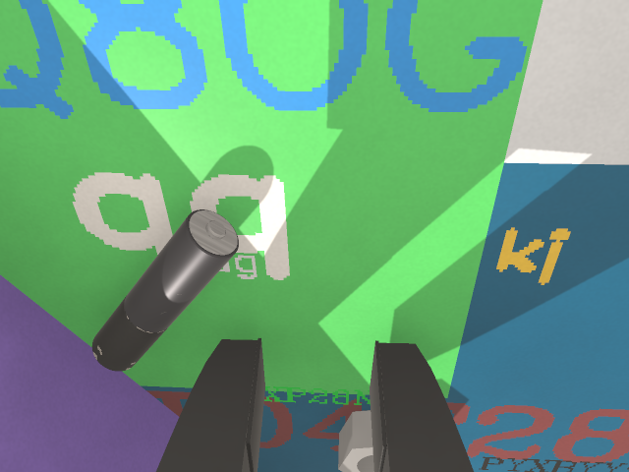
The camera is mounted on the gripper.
1. What's the spatial distance between the point at <29, 212> and the battery at <166, 289>? Use a full sentence.
Going straight from the point at <29, 212> to the battery at <166, 289> covers 1.2 in.
2. Is the point at <7, 199> out past 10 in from the camera? Reply YES or NO.
NO
3. Which is closer: the battery at <166, 289>, the point at <97, 452>? Use a full sentence.
Looking at the battery at <166, 289> and the point at <97, 452>, the camera sits closer to the battery at <166, 289>.
4. What's the z-distance of the point at <621, 383> from the camera? Tell me briefly.
The depth of the point at <621, 383> is 5.3 in.
